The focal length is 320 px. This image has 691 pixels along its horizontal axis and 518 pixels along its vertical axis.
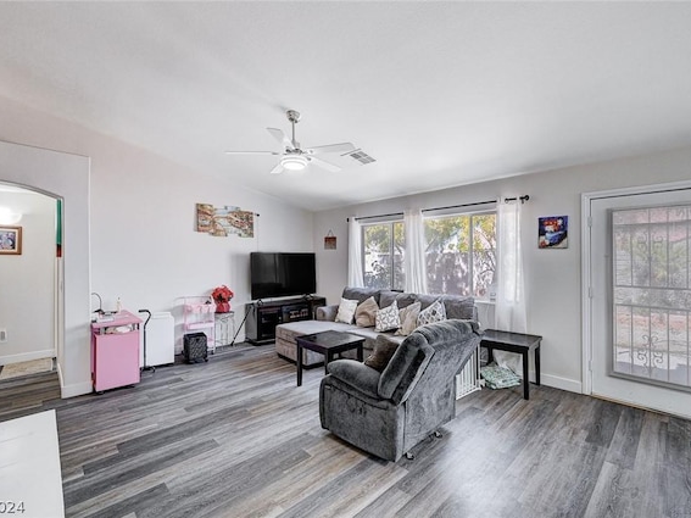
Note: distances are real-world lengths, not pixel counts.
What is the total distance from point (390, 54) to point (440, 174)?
227 cm

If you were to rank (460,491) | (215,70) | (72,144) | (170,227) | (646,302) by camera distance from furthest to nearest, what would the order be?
(170,227), (72,144), (646,302), (215,70), (460,491)

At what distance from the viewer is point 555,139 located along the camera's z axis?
3.17 m

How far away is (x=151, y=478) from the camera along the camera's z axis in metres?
2.22

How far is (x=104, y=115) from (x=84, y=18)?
1665 millimetres

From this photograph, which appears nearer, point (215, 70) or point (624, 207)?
point (215, 70)

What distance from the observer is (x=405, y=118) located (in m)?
3.12

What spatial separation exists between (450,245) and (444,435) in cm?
275

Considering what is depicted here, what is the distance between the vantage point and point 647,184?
3256 mm

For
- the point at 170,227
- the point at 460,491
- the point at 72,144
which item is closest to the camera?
the point at 460,491

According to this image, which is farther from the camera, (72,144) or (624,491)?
(72,144)

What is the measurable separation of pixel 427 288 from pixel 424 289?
6 cm

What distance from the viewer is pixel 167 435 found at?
2767 mm

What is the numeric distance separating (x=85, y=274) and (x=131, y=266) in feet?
2.85

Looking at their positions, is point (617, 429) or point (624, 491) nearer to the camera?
point (624, 491)

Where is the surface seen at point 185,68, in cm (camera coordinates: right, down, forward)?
(-140, -166, 281)

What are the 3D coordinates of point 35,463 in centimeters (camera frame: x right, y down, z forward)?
(-148, 98, 152)

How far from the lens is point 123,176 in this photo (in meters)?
4.52

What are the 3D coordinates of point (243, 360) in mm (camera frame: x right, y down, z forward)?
(-1544, 1518, 4842)

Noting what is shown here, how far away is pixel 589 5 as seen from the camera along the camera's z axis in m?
1.81

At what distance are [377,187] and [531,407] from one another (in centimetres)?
347

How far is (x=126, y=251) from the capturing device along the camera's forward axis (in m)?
4.55

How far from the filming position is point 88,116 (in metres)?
3.87
